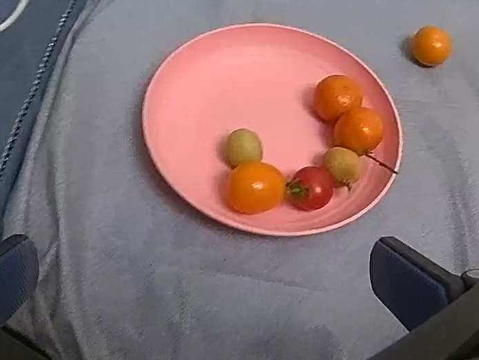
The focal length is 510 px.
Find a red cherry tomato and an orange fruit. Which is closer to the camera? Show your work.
Red cherry tomato: at (310, 189), depth ≈ 34.8 cm
Orange fruit: at (337, 93), depth ≈ 39.5 cm
Depths: 34.8 < 39.5
Answer: red cherry tomato
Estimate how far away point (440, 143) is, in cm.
40.4
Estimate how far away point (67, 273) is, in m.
0.309
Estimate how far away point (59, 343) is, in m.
0.295
